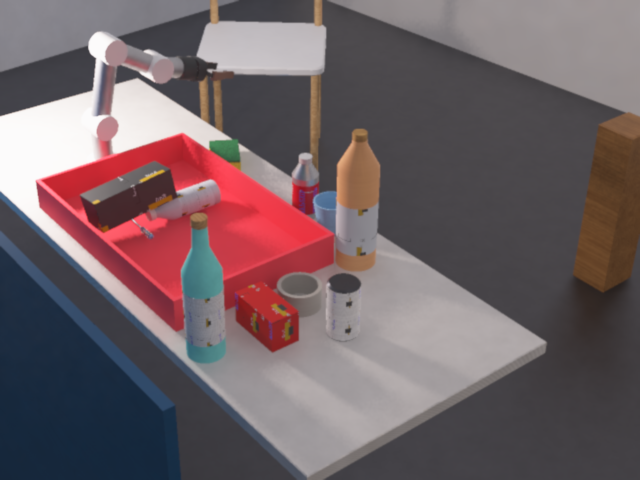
**Ranking the bottle at (305,185) and the can at (343,307) by distance from the camera, which comes out farther?**
Probably the bottle.

**From the camera, how far is the box at (267,316)? No need to be exact.**
Maybe 2.0 m.

**Distance from camera: which is greater, the point at (2,363) or the point at (294,94)?**
I'd go with the point at (294,94).

**Which is farther from the spot the photo was taken from, the point at (326,181) or the point at (240,206)?**
I'd go with the point at (326,181).

